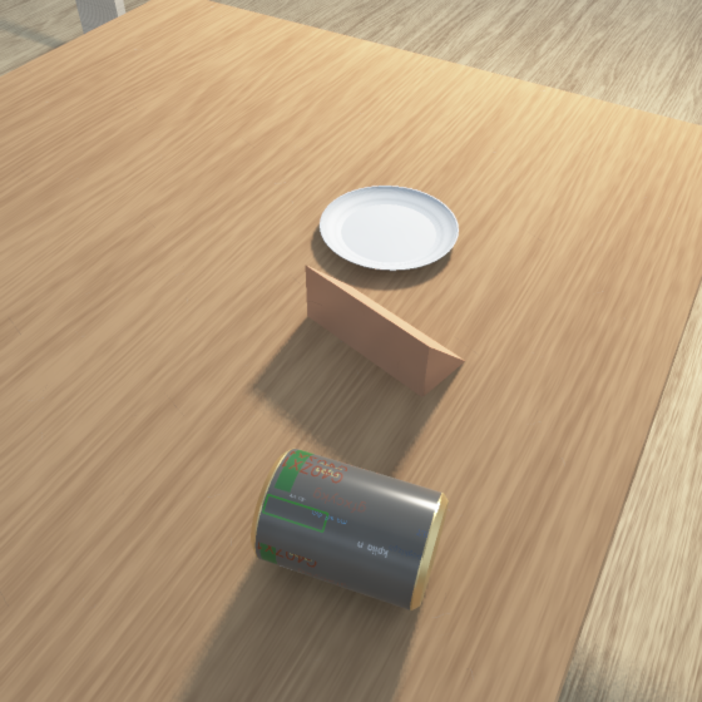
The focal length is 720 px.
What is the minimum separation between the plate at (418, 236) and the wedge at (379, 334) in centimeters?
2.2
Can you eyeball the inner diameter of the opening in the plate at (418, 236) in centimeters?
13.7
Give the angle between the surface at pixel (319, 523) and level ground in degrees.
35
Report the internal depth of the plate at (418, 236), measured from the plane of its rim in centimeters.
0.9
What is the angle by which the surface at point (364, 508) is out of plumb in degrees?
81
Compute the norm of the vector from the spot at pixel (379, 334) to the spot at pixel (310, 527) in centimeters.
19.8
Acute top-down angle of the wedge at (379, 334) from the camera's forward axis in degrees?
47
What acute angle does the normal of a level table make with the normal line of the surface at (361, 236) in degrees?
0
